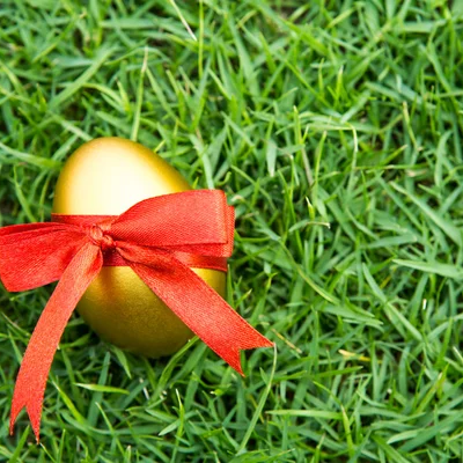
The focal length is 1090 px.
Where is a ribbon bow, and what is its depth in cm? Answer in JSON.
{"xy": [136, 248], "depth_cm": 28.0}
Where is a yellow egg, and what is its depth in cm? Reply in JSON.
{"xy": [122, 286], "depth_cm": 28.5}
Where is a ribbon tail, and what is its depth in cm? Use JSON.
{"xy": [51, 336], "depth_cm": 28.0}
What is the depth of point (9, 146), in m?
0.33
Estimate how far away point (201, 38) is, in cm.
32.3
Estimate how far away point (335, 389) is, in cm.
31.2
